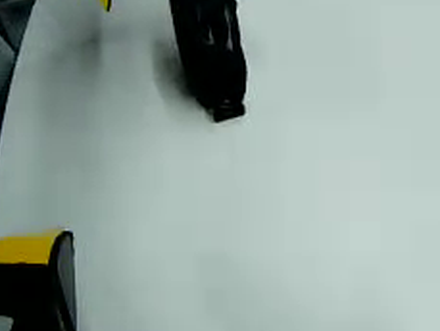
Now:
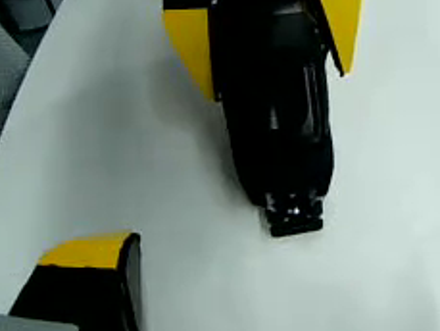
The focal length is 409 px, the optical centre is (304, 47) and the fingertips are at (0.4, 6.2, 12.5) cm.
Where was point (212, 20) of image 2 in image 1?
out of view
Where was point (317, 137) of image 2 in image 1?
[236, 52]
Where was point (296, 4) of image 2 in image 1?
out of view
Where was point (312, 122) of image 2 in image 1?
[231, 43]
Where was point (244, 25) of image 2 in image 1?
out of view
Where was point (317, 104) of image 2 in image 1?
[234, 34]
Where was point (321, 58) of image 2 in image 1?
[234, 5]
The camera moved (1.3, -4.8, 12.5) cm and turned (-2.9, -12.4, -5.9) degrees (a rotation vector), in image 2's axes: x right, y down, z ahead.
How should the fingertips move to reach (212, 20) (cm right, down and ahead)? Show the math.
Same point in image 1: out of view, so can't triangulate
Depth ~ 17.1 cm
Right of the camera = (x - centre x) * depth / focal length = (212 - 304) * 17.1 / 409 = -3.8 cm
Down from the camera = (y - centre y) * depth / focal length = (20 - 47) * 17.1 / 409 = -1.1 cm
Offset = (right, down, depth) - fingertips = (-3.8, -1.1, 17.1) - (0.4, 6.2, 12.5) = (-4.2, -7.3, 4.6) cm
Between the fingers? no
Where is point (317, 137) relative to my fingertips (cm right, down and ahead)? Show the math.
Same point in image 1: (236, 52)
Lens distortion: small
Corrected for the turn = (236, 52) rotated by (2.9, 12.4, 5.9) degrees = (326, 29)
Disparity in y = 29 - 137 = -108 px
Pixels from centre = 29 - 47 = -18 px
Depth = (focal length * move down - pixels from centre * move ahead) / disparity = (409 * (-4.8) - (-18) * 12.5) / (-108) = (-1963.2 - (-225)) / (-108) = -1738.2 / (-108) = 16.1 cm
Right of the camera = (x - centre x) * depth / focal length = (317 - 304) * 16.1 / 409 = 0.5 cm
Down from the camera = (y - centre y) * depth / focal length = (137 - 47) * 16.1 / 409 = 3.5 cm
Offset = (right, down, depth) - fingertips = (0.5, 3.5, 16.1) - (0.4, 6.2, 12.5) = (0.1, -2.7, 3.6) cm
Between the fingers? no
